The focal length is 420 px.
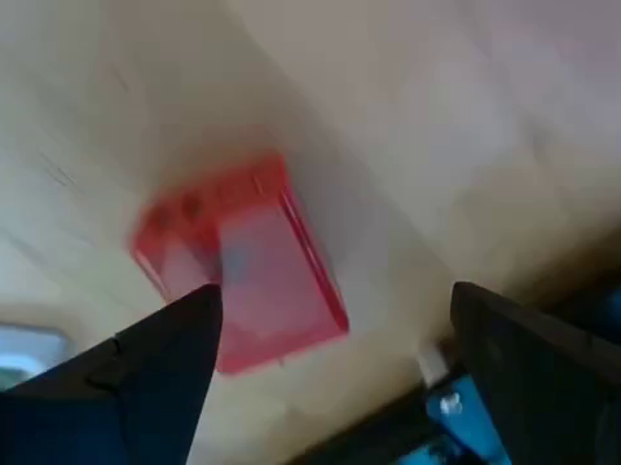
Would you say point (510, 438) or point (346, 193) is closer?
point (510, 438)

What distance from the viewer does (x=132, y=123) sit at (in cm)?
11.3

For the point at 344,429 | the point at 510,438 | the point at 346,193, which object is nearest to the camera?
the point at 510,438

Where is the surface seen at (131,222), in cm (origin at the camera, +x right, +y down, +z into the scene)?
(-5.6, -0.3, 13.0)

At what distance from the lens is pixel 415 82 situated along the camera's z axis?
0.385 ft

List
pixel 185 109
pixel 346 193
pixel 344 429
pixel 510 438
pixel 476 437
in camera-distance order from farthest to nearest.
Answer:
pixel 344 429, pixel 476 437, pixel 346 193, pixel 185 109, pixel 510 438

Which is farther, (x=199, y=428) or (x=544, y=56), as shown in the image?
(x=199, y=428)

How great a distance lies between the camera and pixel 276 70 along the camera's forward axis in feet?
0.363

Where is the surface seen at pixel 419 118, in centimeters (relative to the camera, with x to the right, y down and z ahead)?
(3.2, -3.4, 12.3)

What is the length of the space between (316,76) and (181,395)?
8.5 cm

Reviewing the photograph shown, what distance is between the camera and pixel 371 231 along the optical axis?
14.4cm

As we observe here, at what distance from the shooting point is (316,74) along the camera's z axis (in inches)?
4.44

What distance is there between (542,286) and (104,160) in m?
0.165

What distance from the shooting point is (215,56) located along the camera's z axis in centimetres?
10.7

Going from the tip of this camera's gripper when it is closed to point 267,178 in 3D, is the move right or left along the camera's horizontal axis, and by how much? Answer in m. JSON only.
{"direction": "left", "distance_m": 0.021}

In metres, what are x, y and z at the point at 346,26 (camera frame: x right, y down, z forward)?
(0.009, -0.053, 0.107)

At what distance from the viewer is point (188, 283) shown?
11.7cm

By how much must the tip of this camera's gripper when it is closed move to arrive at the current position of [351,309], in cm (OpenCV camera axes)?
(0.7, 1.2, 5.2)

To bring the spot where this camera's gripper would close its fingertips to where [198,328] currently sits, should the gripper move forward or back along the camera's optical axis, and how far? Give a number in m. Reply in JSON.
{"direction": "back", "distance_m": 0.023}

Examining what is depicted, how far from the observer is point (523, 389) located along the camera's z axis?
0.261 feet

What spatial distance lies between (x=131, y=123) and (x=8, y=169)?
0.125 ft

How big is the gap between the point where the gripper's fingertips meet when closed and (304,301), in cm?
2.0

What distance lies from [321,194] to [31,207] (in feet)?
0.285

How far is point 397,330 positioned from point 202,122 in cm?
11.1

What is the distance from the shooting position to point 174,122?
0.376 feet

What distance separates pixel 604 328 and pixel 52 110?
0.627 ft

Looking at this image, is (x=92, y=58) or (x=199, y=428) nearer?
(x=92, y=58)
